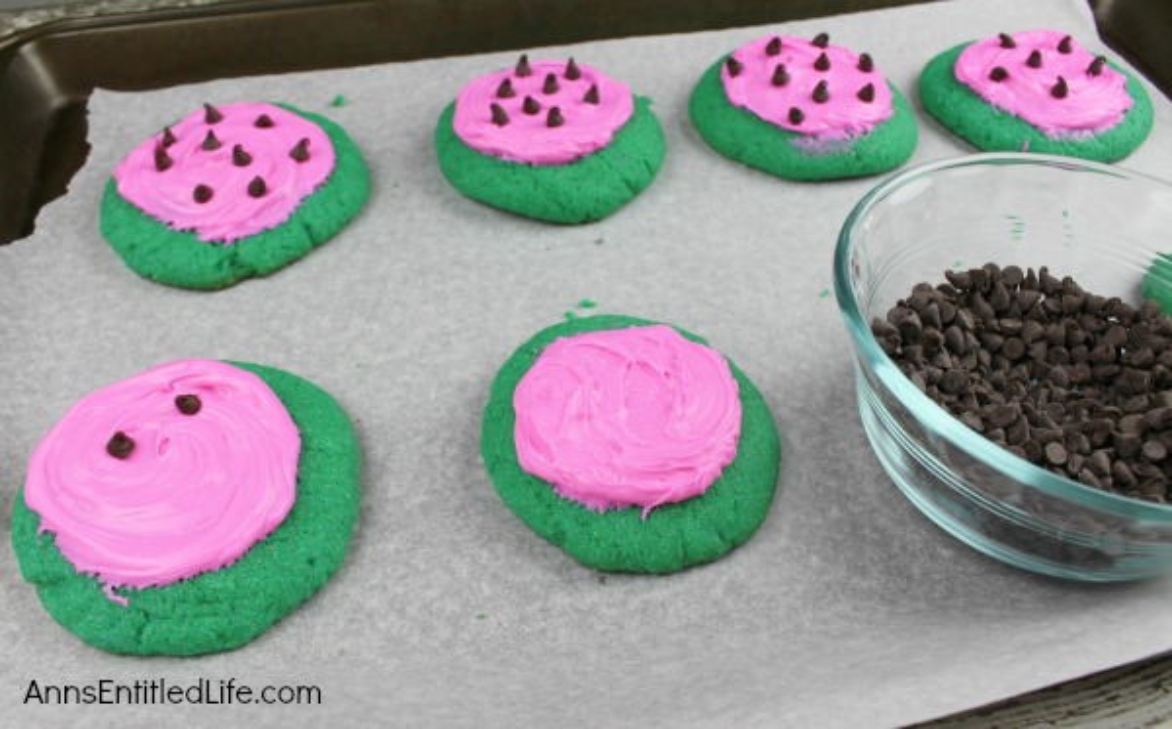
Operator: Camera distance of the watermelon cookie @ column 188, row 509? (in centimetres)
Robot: About 32.1 centimetres.
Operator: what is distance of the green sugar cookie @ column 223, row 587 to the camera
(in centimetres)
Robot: Roughly 31.9 centimetres.
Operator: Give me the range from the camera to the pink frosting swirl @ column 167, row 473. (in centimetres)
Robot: 32.5 centimetres.
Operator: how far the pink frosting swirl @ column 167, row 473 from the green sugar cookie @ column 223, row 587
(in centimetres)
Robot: 2.7 centimetres
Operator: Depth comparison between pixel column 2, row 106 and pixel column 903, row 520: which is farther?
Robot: It's pixel column 2, row 106.
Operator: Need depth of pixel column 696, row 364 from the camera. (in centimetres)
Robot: Estimated at 35.2 centimetres.
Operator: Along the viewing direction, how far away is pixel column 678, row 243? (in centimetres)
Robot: It's 40.6 centimetres away.
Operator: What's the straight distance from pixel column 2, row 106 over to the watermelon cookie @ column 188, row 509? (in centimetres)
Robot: I'd say 15.7 centimetres.
